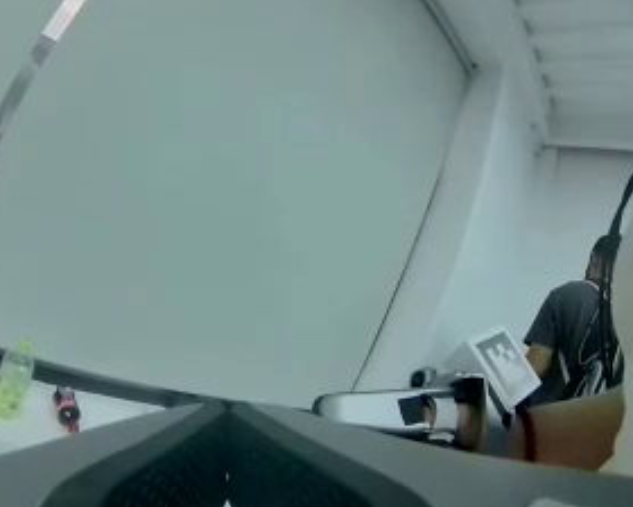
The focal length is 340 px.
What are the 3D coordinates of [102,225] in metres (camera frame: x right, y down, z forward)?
(-0.540, -0.072, 0.755)

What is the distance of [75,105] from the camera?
0.649 meters

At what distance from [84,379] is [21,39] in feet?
3.108

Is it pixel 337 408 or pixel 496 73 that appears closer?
pixel 337 408

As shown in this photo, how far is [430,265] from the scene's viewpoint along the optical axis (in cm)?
176.8

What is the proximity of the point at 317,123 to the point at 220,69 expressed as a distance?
1.347ft

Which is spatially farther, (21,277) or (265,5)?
(265,5)

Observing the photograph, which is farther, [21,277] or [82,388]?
[82,388]

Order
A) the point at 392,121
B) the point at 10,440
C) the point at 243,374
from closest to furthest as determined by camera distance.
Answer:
the point at 10,440 → the point at 243,374 → the point at 392,121

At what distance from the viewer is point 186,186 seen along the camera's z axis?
896 millimetres

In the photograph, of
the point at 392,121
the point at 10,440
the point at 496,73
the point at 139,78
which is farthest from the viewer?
the point at 496,73

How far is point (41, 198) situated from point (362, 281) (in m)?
1.279

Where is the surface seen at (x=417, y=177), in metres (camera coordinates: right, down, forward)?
(0.504, -0.368, 1.707)

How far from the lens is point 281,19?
100.2 cm

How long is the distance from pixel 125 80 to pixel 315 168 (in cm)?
70.2

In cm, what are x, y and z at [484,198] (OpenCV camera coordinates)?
(91.9, -28.9, 184.5)

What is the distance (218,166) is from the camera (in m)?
0.952

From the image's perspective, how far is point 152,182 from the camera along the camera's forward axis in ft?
2.709

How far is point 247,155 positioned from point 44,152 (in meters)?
0.584

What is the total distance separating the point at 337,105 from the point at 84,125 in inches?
35.06

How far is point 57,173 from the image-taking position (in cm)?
65.3

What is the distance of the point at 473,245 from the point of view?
1.836 m

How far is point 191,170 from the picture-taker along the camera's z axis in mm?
896
